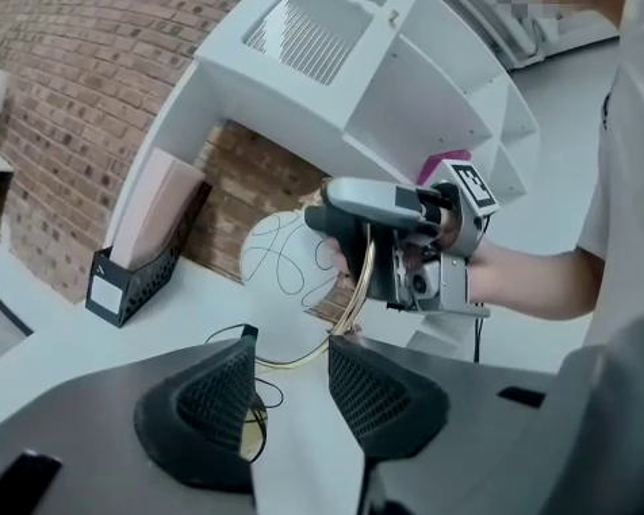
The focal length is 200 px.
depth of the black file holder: 0.261 m
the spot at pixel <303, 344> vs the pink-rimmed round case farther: pink-rimmed round case not found
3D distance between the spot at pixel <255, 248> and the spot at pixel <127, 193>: 0.267 m
